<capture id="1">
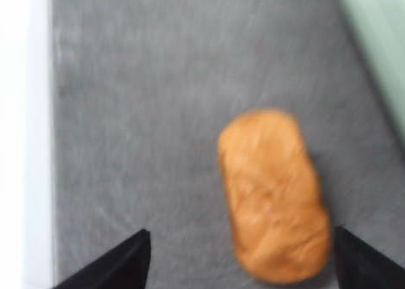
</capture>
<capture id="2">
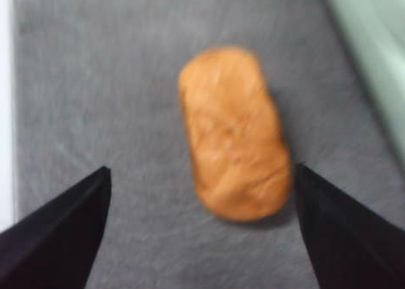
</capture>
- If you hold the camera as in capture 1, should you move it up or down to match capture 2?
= down
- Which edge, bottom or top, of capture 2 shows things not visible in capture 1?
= bottom
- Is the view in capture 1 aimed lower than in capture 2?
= no
